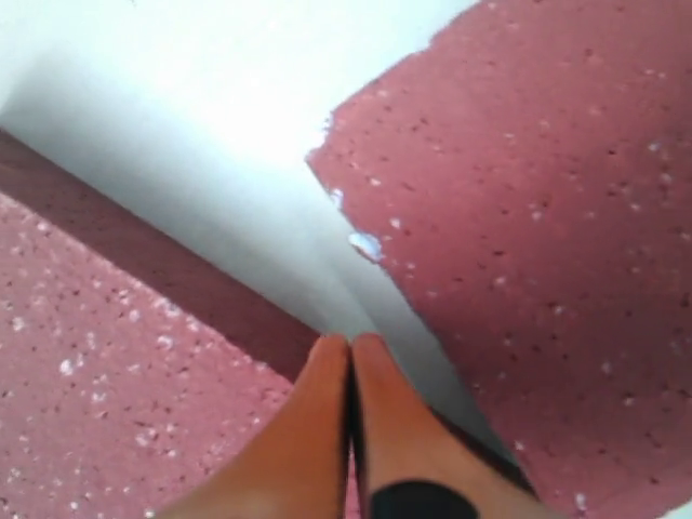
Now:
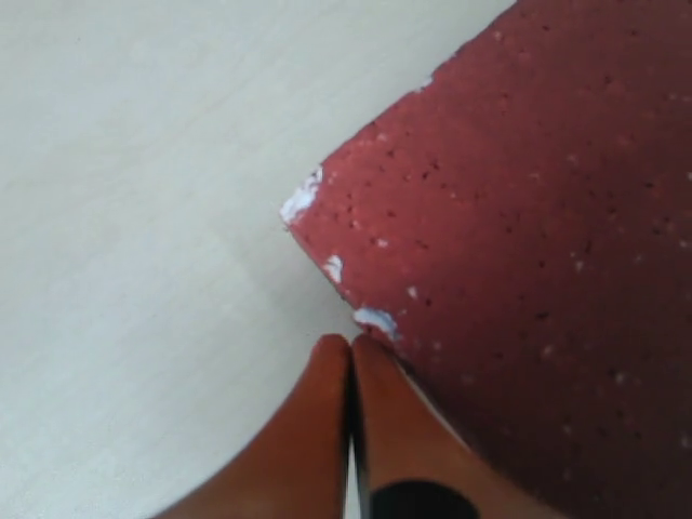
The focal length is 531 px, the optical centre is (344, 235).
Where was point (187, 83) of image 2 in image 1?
out of view
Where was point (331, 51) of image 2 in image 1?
out of view
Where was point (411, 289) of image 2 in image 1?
moved
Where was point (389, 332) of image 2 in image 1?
moved
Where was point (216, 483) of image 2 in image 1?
on the gripper
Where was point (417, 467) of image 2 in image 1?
on the gripper
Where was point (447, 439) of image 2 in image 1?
on the gripper
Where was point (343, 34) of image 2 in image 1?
out of view
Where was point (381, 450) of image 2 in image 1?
on the gripper
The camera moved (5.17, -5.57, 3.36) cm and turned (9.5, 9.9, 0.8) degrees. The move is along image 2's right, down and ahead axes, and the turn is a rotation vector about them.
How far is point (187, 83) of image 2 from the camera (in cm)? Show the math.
Match in image 1: out of view, so can't triangulate
Depth ~ 16.1 cm
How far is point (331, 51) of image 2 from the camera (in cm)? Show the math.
Match in image 1: out of view, so can't triangulate
Depth ~ 16.2 cm
